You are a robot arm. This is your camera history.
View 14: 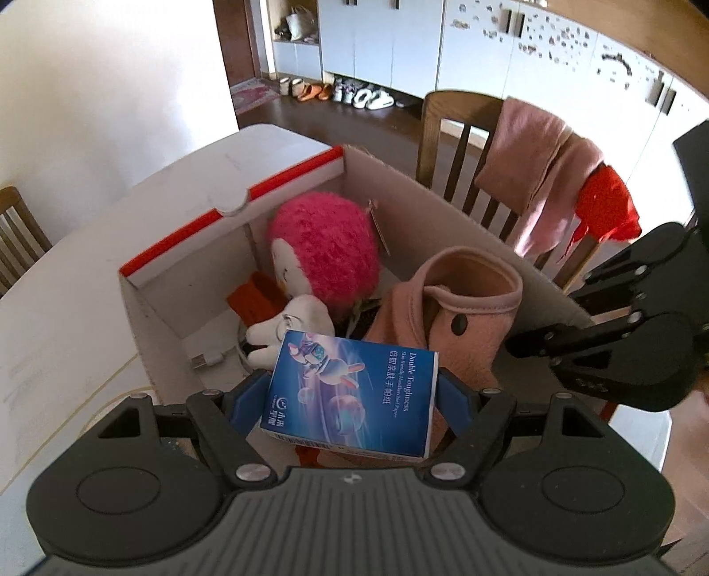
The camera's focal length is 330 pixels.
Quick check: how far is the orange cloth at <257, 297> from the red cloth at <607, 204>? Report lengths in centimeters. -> around 54 cm
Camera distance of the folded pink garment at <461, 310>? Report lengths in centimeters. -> around 18 cm
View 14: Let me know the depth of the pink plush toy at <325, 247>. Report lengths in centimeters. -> around 21 cm
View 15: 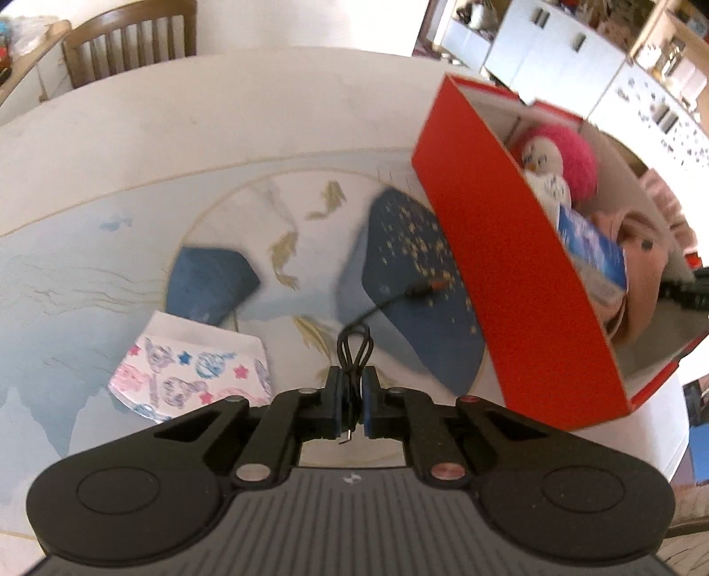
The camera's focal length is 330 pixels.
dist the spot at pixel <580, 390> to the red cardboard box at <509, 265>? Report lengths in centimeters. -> around 9 cm
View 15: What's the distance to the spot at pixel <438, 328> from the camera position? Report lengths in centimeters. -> around 24 cm
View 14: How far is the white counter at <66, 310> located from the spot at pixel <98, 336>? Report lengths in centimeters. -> around 9 cm
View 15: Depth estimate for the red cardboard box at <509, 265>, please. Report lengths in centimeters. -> around 20 cm
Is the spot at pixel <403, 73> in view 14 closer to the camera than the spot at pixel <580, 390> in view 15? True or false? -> false
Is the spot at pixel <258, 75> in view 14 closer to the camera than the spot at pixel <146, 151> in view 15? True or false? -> false
